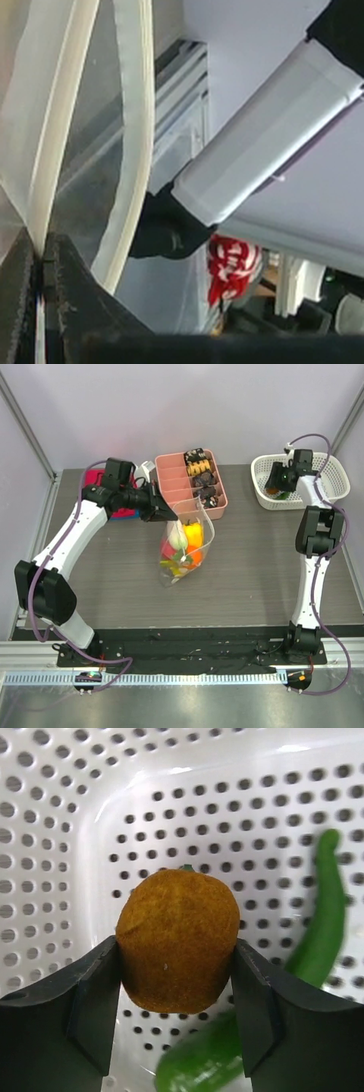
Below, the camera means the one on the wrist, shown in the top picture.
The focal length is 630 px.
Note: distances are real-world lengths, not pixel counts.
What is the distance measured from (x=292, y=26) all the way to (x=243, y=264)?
433mm

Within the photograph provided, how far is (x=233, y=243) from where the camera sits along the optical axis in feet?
3.432

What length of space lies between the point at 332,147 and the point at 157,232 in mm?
350

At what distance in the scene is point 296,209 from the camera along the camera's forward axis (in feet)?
3.119

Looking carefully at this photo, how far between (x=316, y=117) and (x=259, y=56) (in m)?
0.368

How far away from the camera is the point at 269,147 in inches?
20.61

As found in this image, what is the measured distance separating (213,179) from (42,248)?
1.445 ft

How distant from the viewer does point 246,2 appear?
0.797 m

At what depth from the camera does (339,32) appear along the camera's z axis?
44.6 centimetres

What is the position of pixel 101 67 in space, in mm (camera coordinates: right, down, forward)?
(-83, -117, 637)

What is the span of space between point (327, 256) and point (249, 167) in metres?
0.456

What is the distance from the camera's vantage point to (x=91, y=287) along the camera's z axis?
102 mm

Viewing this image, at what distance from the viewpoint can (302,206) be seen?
944 millimetres

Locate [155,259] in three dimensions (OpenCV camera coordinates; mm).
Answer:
(-38, 106, 877)

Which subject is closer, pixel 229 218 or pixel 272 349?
pixel 272 349

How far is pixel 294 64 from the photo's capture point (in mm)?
478

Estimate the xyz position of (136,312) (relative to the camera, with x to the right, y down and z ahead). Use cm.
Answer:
(-6.3, 17.6, 86.0)

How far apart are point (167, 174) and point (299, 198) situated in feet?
0.677

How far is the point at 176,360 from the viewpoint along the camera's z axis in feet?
0.113
